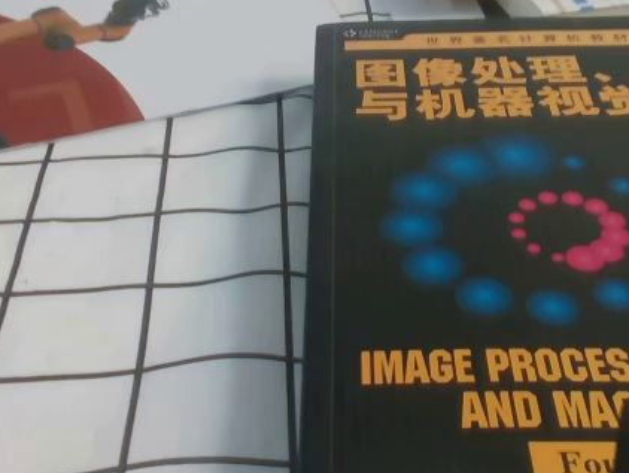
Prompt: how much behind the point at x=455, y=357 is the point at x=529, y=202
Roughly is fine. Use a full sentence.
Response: The offset in depth of the point at x=529, y=202 relative to the point at x=455, y=357 is 5 centimetres.

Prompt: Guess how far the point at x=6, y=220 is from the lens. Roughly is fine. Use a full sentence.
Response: The estimated depth of the point at x=6, y=220 from the camera is 36 centimetres.

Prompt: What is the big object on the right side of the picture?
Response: It is a black textbook on image processing with yellow lettering in Chinese and English.

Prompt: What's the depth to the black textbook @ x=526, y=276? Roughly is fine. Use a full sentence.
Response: Along the camera's viewing axis, the black textbook @ x=526, y=276 is 27 centimetres out.

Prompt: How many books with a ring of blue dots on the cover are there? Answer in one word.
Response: One

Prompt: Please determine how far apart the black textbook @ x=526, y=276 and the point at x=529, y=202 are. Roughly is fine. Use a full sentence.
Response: The 3D distance between the black textbook @ x=526, y=276 and the point at x=529, y=202 comes to 4 centimetres.

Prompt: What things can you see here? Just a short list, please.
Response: A black book, a white cloth with a dark grid, and part of a red and orange picture.

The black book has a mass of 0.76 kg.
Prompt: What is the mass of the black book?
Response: The black book has a mass of 0.76 kg.

